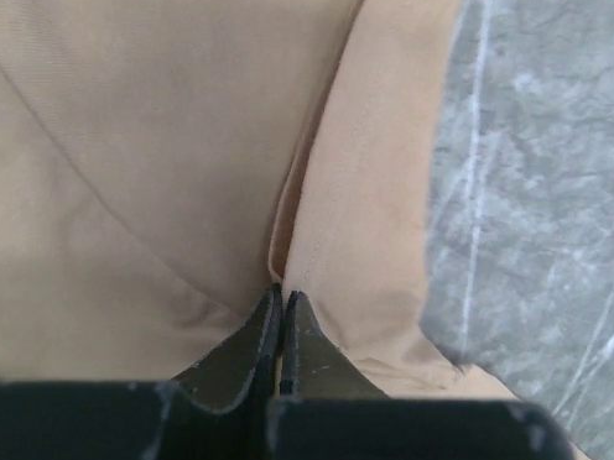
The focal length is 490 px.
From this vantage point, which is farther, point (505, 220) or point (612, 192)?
point (612, 192)

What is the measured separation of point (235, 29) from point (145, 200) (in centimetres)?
5.5

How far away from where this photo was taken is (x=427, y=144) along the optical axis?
18.3cm

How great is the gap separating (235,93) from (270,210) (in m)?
0.04

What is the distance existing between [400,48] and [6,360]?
0.15 meters

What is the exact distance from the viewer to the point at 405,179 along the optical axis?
0.18 metres

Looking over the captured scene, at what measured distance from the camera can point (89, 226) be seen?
0.13 meters

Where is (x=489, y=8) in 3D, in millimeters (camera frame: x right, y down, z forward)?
(70, -85, 185)

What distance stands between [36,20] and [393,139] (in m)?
0.11

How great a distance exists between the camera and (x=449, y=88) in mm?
186

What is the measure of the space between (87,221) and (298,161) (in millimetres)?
67

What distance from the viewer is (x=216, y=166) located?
0.15 metres

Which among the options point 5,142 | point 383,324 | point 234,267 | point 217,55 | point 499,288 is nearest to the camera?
point 5,142

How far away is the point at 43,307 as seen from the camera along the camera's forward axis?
0.433 ft

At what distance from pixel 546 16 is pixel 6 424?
0.23m

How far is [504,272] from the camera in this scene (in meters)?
0.23

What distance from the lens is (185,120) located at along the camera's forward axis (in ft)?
0.46

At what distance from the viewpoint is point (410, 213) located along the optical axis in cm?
18.7

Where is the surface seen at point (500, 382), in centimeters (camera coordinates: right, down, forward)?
(10.5, 8.3, 25.8)

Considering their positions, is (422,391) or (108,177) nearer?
(108,177)

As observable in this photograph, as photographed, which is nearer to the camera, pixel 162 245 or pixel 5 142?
pixel 5 142

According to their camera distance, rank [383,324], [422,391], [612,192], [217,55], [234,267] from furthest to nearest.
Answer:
[612,192] > [422,391] > [383,324] > [234,267] > [217,55]

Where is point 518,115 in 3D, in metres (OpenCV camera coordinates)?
(0.091, -0.049, 0.210)
